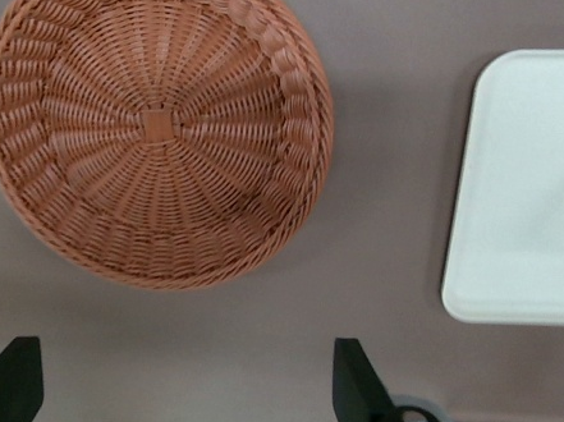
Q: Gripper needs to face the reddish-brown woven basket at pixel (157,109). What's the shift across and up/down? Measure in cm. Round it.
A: 5 centimeters to the left, 7 centimeters up
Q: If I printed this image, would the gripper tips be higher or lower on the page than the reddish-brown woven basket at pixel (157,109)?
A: lower
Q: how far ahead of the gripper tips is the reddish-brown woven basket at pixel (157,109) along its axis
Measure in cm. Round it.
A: 30 centimeters
